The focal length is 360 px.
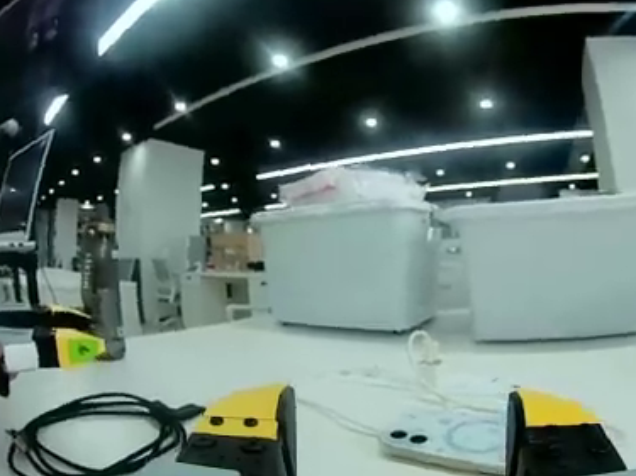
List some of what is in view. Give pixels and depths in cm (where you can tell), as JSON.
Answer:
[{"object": "phone", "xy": [450, 436], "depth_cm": 24.2}, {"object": "black data cable", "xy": [97, 436]}, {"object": "bins", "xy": [558, 271], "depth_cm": 48.4}, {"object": "white cable", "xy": [426, 349]}]

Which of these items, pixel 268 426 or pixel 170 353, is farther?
pixel 170 353

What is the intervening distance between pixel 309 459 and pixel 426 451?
0.09 meters

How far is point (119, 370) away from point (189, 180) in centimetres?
526.7

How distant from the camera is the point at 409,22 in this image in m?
2.70

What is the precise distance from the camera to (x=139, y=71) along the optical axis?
138.18 inches

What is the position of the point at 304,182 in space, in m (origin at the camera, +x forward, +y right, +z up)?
(0.890, -0.036, 0.138)

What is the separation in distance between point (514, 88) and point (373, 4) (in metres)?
2.14

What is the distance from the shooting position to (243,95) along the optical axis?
14.119ft

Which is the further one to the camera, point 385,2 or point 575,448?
point 385,2

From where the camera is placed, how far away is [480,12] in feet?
7.13

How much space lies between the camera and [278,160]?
586.3cm

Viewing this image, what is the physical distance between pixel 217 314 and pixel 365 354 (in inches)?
138.77

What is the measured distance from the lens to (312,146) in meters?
5.62

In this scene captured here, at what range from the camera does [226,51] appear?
3.28 metres

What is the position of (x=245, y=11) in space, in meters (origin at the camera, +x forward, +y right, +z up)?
(2.686, -0.770, 1.956)

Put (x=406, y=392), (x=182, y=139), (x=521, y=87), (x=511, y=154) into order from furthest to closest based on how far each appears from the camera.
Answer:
(x=182, y=139) → (x=511, y=154) → (x=521, y=87) → (x=406, y=392)

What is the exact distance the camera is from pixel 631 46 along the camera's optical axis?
1757 mm
